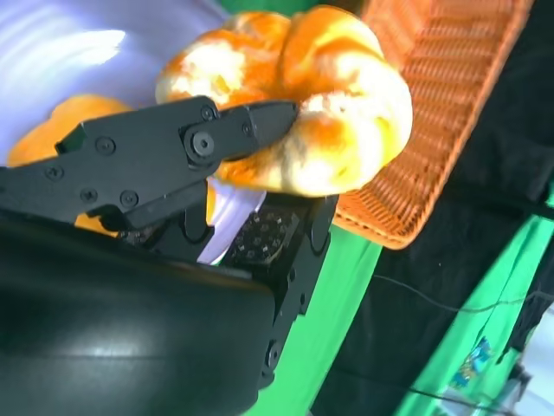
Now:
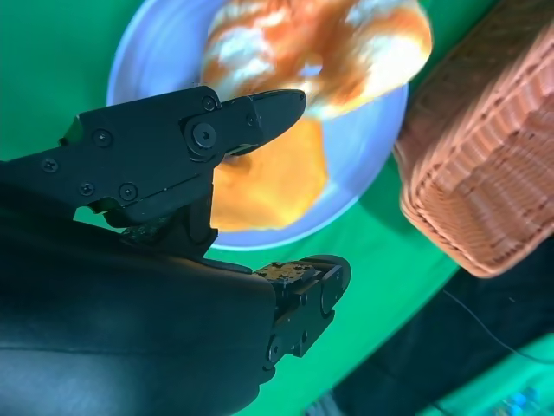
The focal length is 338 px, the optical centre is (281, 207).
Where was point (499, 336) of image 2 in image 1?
[441, 301]
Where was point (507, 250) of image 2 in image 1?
[412, 216]
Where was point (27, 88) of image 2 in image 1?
out of view
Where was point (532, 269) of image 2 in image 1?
[447, 232]
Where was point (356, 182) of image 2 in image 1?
[252, 193]
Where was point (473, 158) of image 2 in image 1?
hidden
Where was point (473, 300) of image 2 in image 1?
[410, 276]
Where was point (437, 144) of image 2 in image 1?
hidden
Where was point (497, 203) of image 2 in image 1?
[391, 177]
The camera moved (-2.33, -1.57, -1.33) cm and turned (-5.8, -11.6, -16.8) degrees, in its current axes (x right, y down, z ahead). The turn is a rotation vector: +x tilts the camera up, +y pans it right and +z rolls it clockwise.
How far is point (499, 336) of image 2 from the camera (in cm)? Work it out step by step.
Same point in image 1: (441, 301)
Lens distortion: small
With the camera's turn undone = (441, 301) rotated by (5.8, 11.6, 16.8) degrees = (493, 330)
Parallax in x = 493 - 499 = -6 px, too small to triangulate
Estimated depth ≈ 61.4 cm
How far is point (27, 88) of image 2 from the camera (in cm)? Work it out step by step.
Same point in image 1: out of view, so can't triangulate
Estimated depth ≈ 17.4 cm
